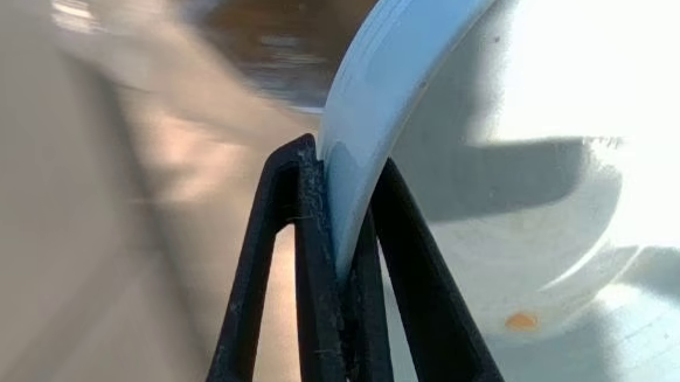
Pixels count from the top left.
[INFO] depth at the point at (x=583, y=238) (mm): 203
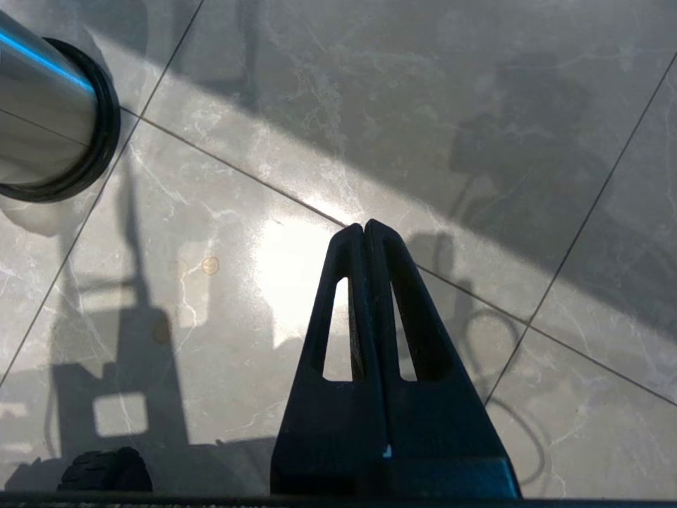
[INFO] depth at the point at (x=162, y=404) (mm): 601
